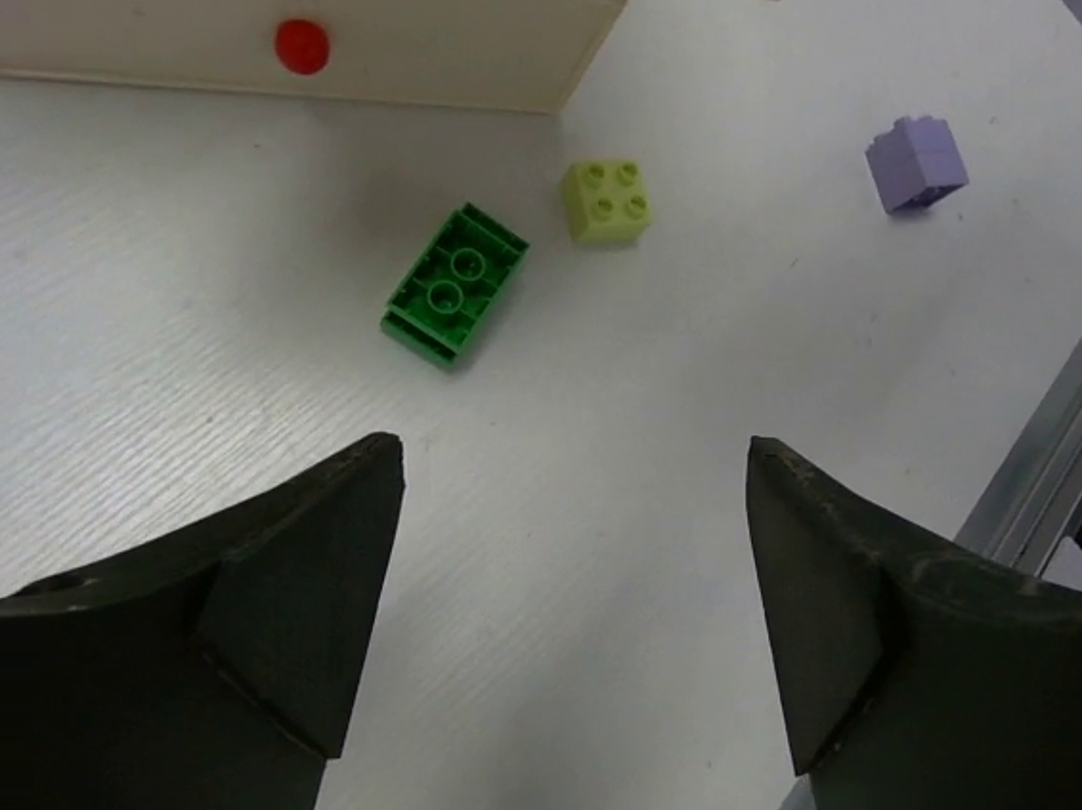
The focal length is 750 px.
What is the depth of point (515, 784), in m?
0.27
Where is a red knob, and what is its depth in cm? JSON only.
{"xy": [302, 46], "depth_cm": 26.9}
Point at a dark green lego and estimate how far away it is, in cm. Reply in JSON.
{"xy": [444, 298], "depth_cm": 28.9}
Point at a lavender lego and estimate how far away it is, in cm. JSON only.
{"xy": [914, 161], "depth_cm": 39.0}
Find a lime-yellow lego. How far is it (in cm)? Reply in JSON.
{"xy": [605, 197], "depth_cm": 32.4}
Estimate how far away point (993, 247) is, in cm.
43.8
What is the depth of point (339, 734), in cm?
11.6
